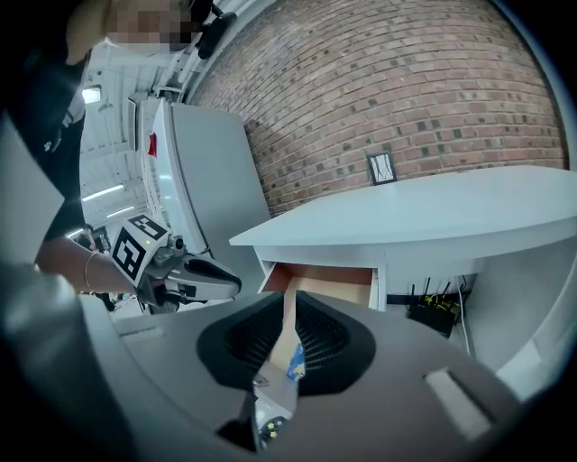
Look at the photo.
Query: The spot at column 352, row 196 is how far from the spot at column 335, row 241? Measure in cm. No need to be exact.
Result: around 39 centimetres
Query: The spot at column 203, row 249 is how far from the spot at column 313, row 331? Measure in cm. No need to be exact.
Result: around 67 centimetres
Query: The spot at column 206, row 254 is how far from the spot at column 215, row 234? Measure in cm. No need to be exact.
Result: around 11 centimetres
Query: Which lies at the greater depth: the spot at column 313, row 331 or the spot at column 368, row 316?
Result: the spot at column 313, row 331
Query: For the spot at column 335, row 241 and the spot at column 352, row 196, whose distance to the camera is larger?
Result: the spot at column 352, row 196
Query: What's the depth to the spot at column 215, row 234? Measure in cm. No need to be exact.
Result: around 65 centimetres
